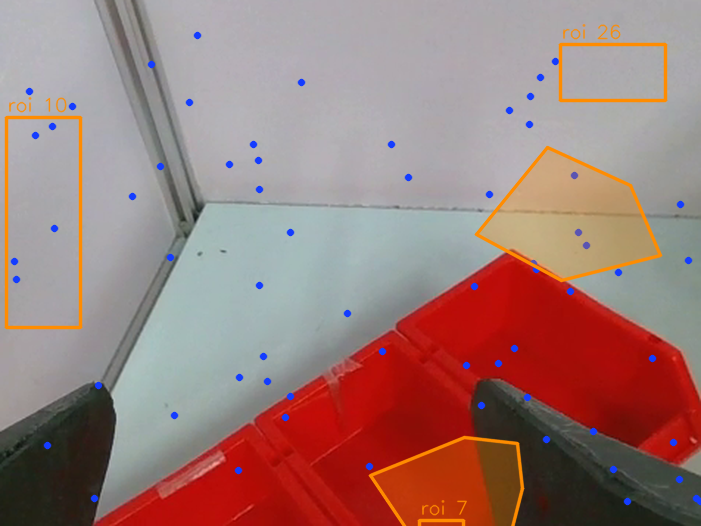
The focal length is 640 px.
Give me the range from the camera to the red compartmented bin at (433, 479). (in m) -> 0.447 meters
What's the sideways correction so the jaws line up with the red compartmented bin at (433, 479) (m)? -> Right: 0.099 meters
